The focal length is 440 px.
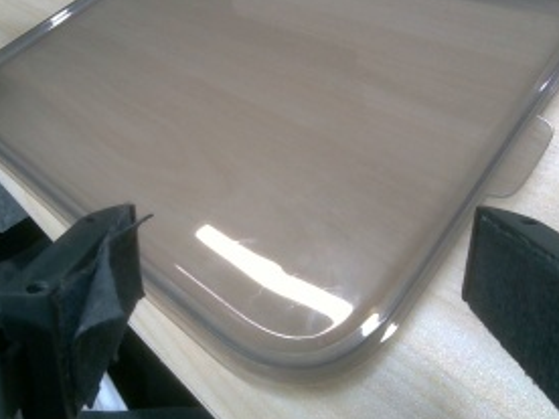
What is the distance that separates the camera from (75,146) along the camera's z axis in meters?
0.232

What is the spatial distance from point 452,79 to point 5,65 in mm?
292

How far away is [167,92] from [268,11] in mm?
83

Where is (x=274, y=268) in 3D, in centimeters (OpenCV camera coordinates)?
(-0.2, 2.2, 16.9)

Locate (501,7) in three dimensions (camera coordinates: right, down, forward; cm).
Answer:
(11.3, -10.4, 22.6)

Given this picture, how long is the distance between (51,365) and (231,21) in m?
0.246

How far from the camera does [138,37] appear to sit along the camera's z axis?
27.9 cm

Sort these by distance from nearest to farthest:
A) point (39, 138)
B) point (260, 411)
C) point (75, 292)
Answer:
point (75, 292) < point (260, 411) < point (39, 138)

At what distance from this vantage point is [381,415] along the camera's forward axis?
141mm

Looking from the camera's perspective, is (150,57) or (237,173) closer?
(237,173)

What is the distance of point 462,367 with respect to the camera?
145 mm

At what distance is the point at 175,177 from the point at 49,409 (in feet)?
0.478

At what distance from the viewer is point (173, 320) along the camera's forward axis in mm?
173

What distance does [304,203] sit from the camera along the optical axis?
0.182m

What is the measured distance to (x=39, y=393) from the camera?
6.7cm

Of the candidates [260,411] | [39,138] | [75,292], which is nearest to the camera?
[75,292]

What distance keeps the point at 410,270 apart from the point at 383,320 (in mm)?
21

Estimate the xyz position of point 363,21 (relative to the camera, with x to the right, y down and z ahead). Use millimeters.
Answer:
(46, -104, 242)

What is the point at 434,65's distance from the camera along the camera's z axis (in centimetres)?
21.1

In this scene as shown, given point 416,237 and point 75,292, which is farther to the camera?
point 416,237

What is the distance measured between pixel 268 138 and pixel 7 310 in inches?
6.10

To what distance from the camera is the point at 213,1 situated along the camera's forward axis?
0.286 metres

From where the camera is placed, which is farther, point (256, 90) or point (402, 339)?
point (256, 90)
